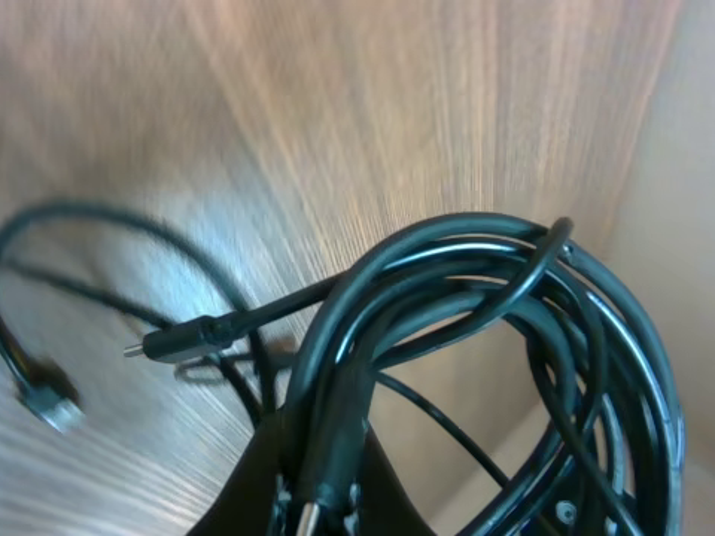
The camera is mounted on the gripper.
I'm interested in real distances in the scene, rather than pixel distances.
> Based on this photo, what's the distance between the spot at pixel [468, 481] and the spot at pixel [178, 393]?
~747 mm
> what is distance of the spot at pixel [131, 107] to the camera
~151 mm
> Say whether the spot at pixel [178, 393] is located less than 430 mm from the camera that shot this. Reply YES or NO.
YES
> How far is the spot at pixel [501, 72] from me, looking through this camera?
~285 mm
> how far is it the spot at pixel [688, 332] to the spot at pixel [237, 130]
~676 mm
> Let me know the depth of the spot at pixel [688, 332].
~651 mm
